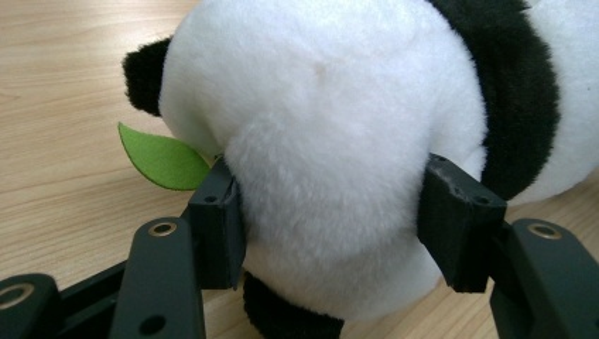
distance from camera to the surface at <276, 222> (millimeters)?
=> 83 millimeters
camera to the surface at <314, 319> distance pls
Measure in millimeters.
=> 115 millimeters
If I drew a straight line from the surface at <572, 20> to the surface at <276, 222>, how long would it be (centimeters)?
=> 12.8 centimeters
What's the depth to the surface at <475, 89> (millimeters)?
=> 109 millimeters
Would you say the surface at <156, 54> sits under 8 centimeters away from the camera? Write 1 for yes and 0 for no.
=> 0
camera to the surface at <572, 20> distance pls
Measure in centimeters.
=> 11.0 centimeters
